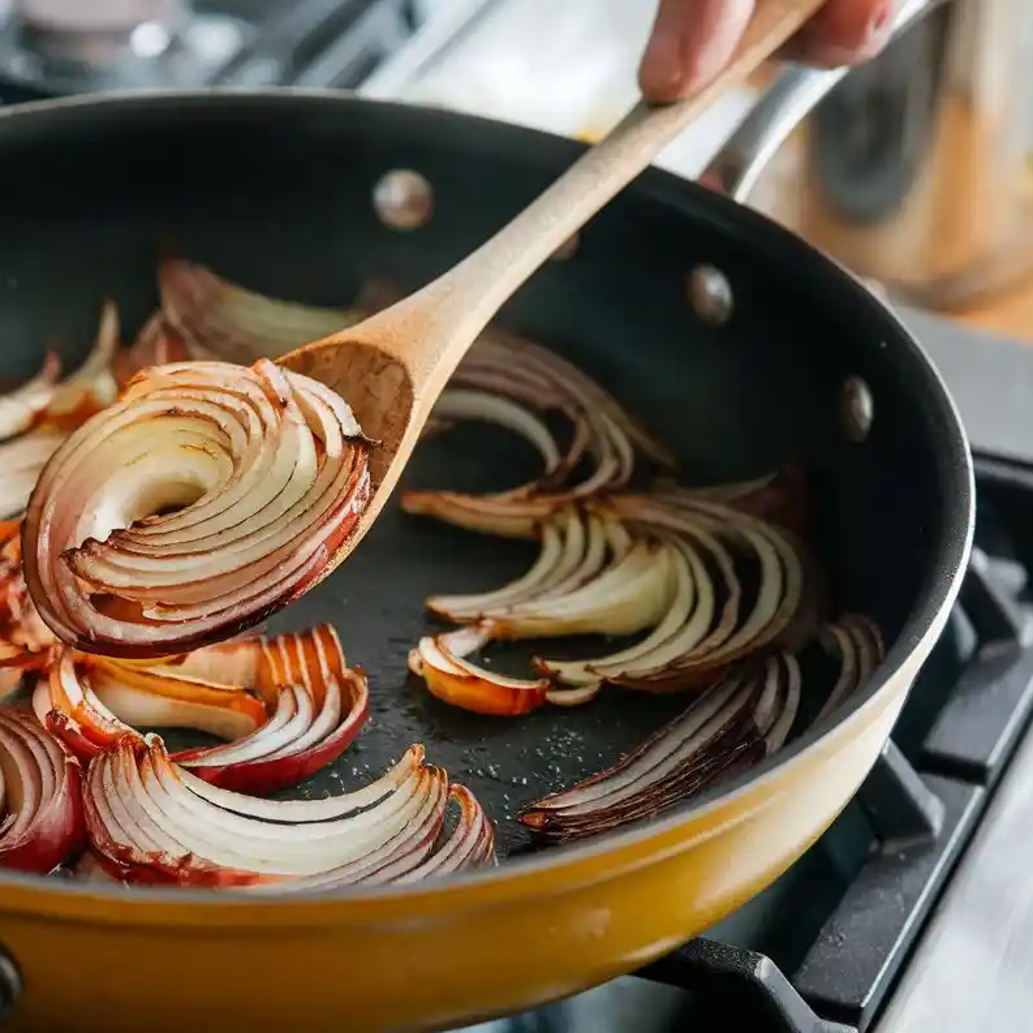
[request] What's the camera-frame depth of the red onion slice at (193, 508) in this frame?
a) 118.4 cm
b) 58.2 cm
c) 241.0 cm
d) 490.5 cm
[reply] b
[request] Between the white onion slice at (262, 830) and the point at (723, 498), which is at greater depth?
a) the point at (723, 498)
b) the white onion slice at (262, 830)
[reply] a
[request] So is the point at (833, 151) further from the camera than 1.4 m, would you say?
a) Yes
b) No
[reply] b
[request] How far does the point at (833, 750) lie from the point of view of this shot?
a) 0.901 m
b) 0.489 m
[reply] b
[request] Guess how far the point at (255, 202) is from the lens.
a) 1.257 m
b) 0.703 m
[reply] b
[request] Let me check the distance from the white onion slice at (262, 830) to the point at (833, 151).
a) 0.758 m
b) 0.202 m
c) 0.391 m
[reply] c
